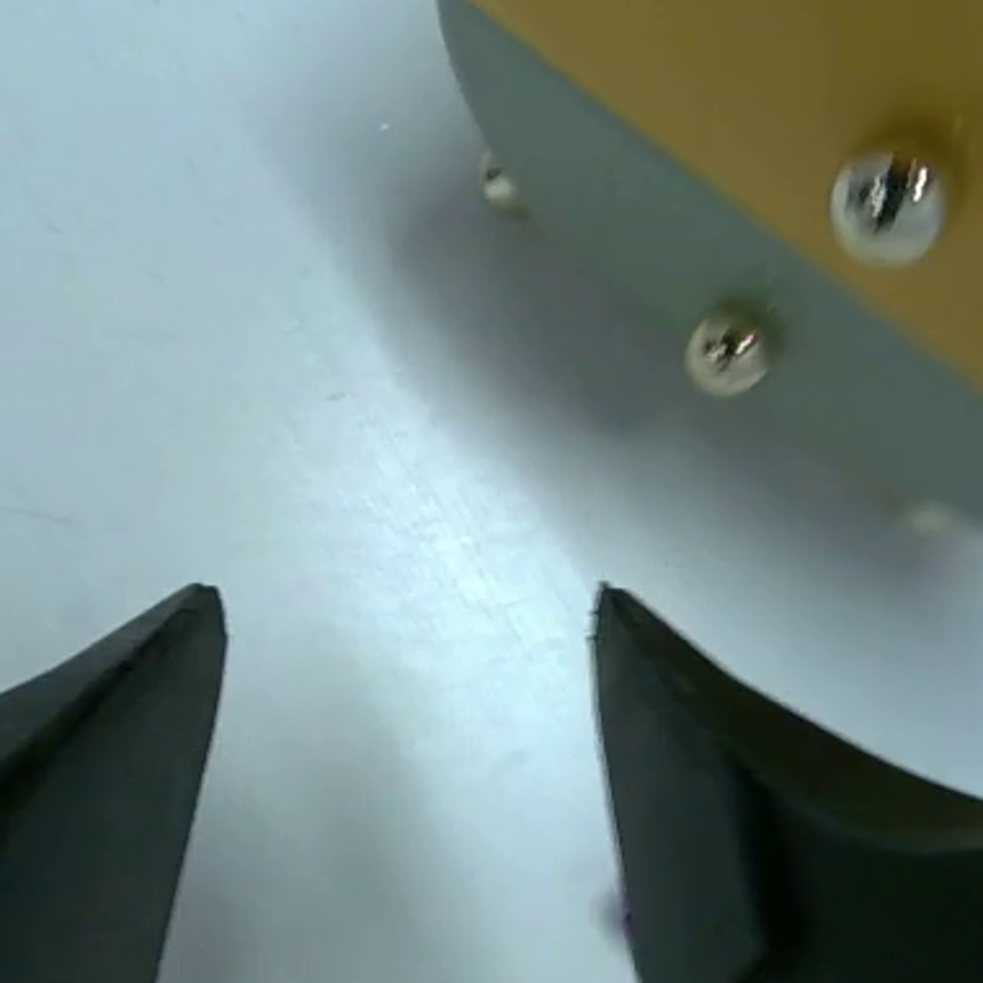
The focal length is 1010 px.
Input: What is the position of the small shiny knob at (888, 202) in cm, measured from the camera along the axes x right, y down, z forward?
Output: (7.5, -5.1, 17.1)
